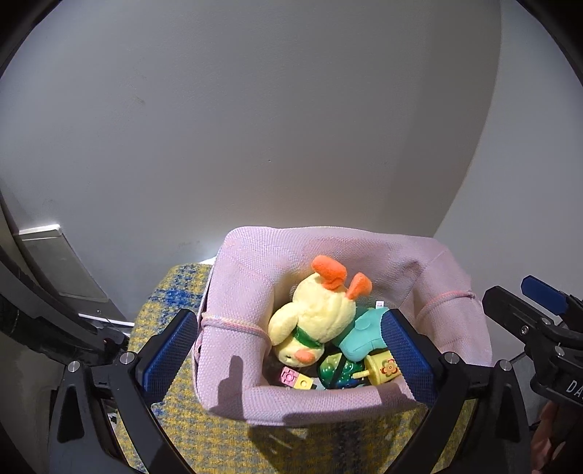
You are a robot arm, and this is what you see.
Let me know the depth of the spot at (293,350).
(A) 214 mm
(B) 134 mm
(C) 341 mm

(A)

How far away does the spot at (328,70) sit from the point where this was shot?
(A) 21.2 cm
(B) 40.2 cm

(A)

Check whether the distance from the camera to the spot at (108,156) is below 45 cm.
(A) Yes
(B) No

(A)

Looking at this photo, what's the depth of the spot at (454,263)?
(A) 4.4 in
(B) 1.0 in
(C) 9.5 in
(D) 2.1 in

(C)

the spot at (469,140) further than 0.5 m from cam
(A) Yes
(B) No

(B)

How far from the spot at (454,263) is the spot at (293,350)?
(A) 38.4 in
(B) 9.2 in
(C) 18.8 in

(B)

